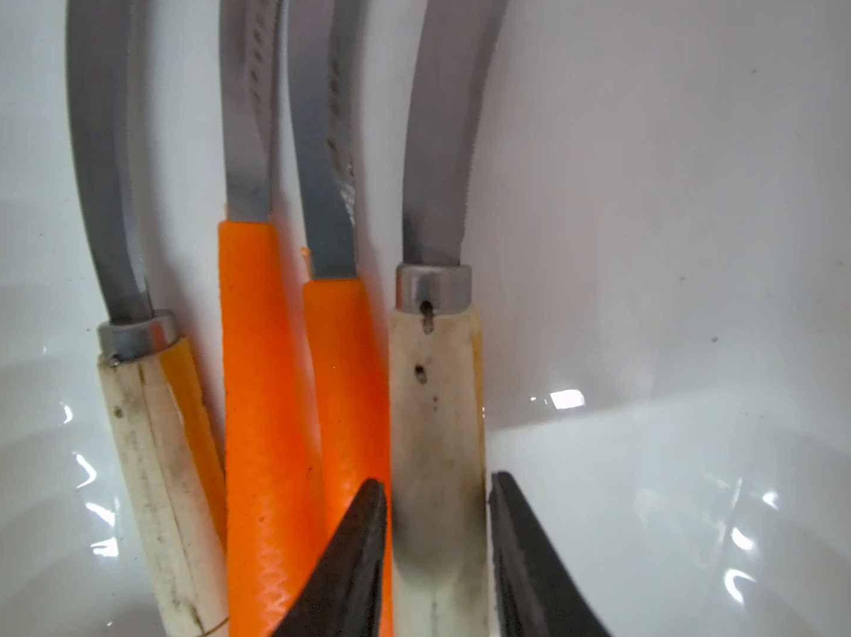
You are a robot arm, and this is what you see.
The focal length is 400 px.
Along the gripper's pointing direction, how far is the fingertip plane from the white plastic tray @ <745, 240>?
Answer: 2.1 cm
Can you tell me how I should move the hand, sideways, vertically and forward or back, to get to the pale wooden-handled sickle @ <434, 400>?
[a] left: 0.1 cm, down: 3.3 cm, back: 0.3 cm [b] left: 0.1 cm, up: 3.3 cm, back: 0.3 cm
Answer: b
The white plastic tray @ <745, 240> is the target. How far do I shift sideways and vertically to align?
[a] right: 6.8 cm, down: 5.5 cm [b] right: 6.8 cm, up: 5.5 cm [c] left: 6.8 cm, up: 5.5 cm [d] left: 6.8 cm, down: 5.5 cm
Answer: b
